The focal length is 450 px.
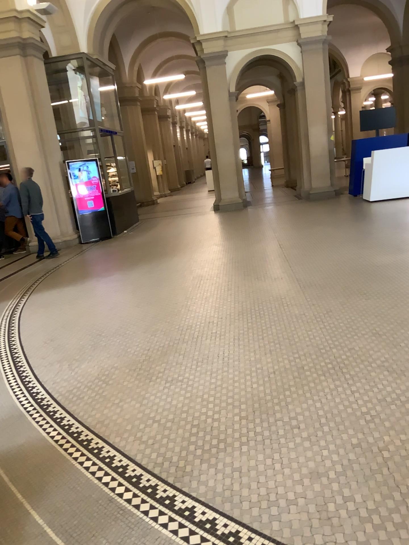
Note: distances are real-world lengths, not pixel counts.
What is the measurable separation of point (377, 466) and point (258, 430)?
63 centimetres

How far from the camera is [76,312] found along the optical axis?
491 cm

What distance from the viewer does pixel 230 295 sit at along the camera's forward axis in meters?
4.82

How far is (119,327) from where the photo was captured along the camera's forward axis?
4.32 meters

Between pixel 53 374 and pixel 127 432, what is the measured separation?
115cm

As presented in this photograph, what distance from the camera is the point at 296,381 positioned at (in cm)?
291

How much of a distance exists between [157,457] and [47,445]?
70cm

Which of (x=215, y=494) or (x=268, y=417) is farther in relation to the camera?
(x=268, y=417)

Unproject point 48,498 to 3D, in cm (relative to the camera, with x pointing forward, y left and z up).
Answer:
(215, 74, -107)

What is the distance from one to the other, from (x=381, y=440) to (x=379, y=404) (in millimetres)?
333

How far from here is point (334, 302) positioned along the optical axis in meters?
4.25

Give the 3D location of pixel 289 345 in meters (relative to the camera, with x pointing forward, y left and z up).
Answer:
(3.47, -0.64, -0.57)

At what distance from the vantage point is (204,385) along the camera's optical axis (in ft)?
9.92

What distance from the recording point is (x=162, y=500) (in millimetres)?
2033

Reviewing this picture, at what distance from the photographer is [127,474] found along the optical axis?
223 cm

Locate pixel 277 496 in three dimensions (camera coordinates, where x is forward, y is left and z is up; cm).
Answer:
(197, -31, -98)

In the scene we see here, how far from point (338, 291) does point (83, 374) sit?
8.43 ft

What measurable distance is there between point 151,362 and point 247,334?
84 cm

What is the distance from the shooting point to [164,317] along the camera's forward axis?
4.46m
